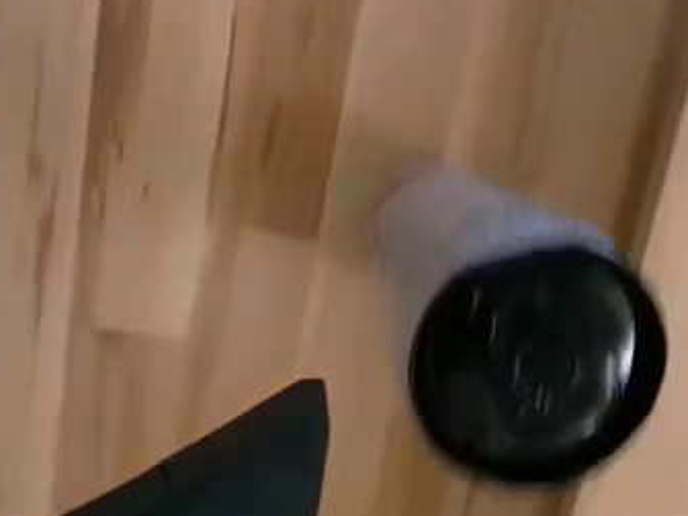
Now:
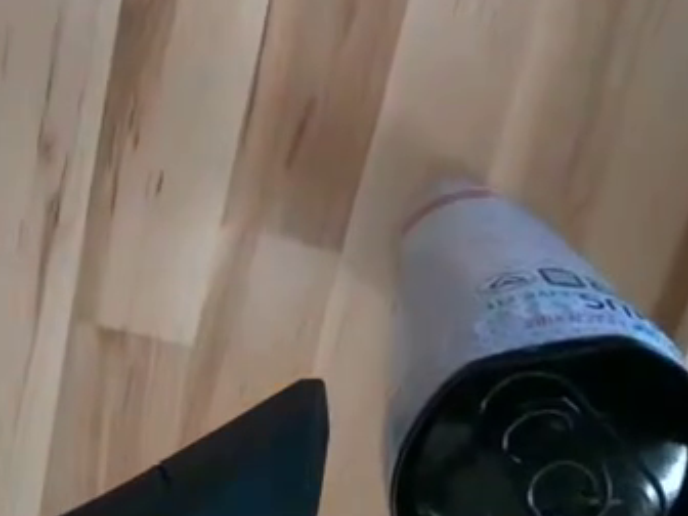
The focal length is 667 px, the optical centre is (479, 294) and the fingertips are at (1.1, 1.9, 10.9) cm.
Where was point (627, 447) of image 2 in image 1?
[591, 332]
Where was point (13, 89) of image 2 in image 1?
[1, 115]
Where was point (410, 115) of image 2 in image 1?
[369, 111]
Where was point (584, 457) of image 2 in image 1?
[558, 344]
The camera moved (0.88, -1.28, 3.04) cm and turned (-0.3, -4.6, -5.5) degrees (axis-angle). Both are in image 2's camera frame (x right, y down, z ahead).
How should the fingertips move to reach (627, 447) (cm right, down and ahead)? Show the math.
Same point in image 1: (591, 332)
Lens distortion: small
Corrected for the turn = (591, 332) rotated by (0.3, 4.6, 5.5) degrees = (643, 342)
Parallax in y = 342 - 447 = -105 px
Pixels from centre = 342 - 294 = 48 px
Depth = (focal length * move down - pixels from centre * move ahead) / parallax = (667 * (-1.28) - 48 * 3.04) / (-105) = (-853.76 - 145.92) / (-105) = -999.68 / (-105) = 9.5 cm
Right of the camera = (x - centre x) * depth / focal length = (627 - 479) * 9.5 / 667 = 2.1 cm
Down from the camera = (y - centre y) * depth / focal length = (447 - 294) * 9.5 / 667 = 2.2 cm
From the fingertips = (right, down, depth) - fingertips = (2.1, 2.2, 9.5) - (1.1, 1.9, 10.9) = (1.0, 0.3, -1.4) cm
Would closing now pinch that exact spot? yes
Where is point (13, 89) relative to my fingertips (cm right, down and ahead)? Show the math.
Same point in image 1: (1, 115)
Lens distortion: small
Corrected for the turn = (1, 115) rotated by (0.3, 4.6, 5.5) degrees = (95, 80)
Parallax in x = 95 - 13 = 82 px
Pixels from centre = 95 - 479 = -384 px
Depth = (focal length * move right - pixels from centre * move ahead) / parallax = (667 * 0.88 - (-384) * 3.04) / 82 = (586.96 - (-1167.36)) / 82 = 1754.32 / 82 = 21.4 cm
Right of the camera: about -15.2 cm
Down from the camera: about -6.7 cm
From the fingertips = (right, down, depth) - fingertips = (-15.2, -6.7, 21.4) - (1.1, 1.9, 10.9) = (-16.3, -8.6, 10.5) cm
Would closing now pinch that exact spot? no
